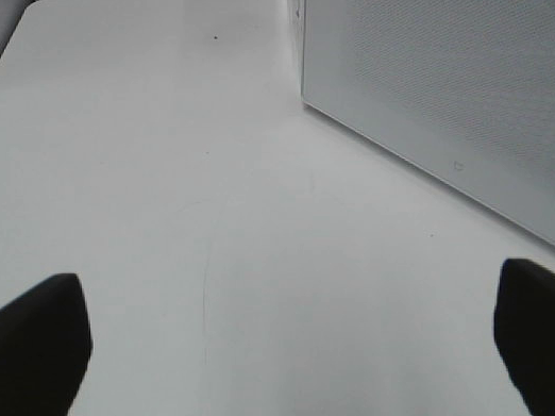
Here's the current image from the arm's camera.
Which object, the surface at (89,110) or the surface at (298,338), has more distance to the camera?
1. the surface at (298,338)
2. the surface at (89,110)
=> 2.
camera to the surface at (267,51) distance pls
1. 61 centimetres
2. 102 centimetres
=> 1.
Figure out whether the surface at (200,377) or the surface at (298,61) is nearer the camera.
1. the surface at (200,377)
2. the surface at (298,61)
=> 1.
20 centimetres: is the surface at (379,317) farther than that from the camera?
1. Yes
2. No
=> 1.
